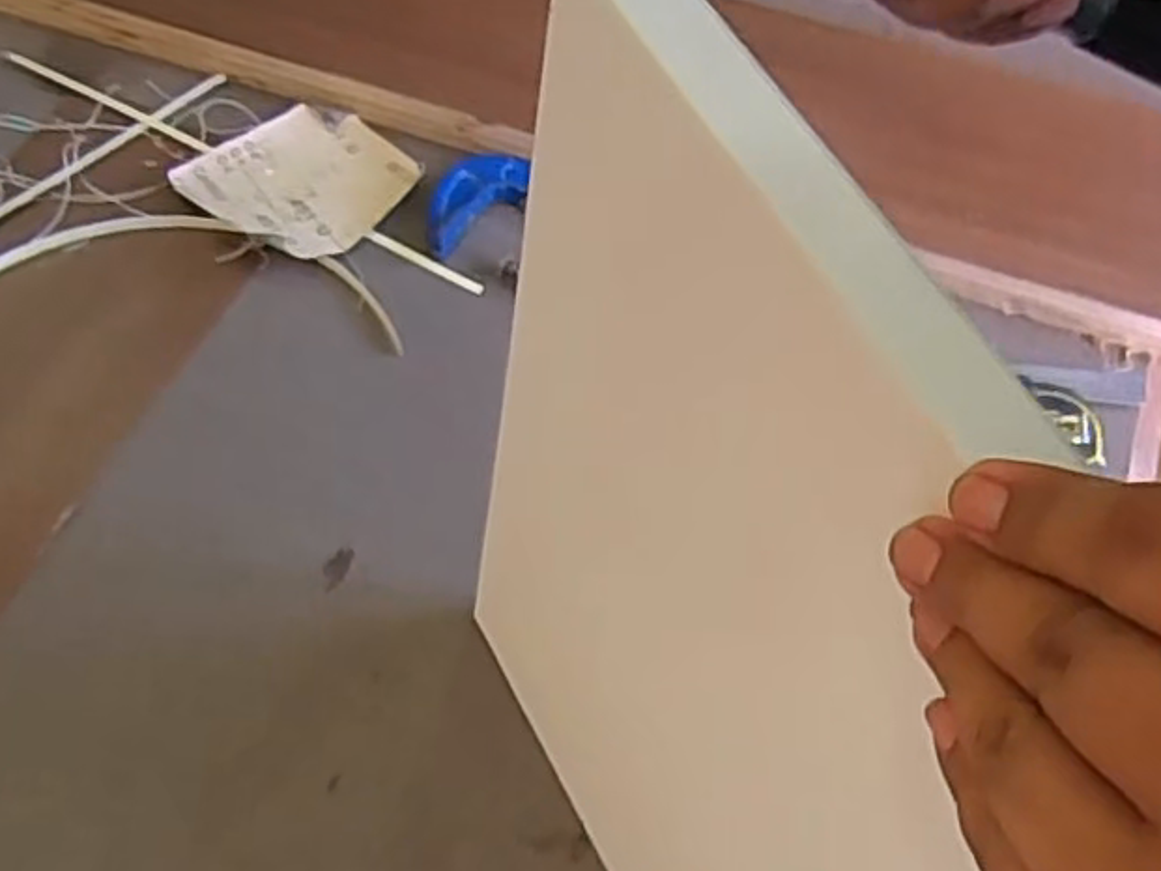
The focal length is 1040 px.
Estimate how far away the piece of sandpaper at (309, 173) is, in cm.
78.5
